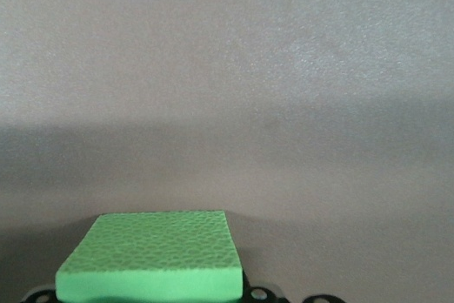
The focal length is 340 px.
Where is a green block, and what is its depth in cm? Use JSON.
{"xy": [175, 258], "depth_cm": 11.3}
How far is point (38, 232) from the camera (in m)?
0.167
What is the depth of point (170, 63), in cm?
15.6
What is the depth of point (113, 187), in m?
0.163
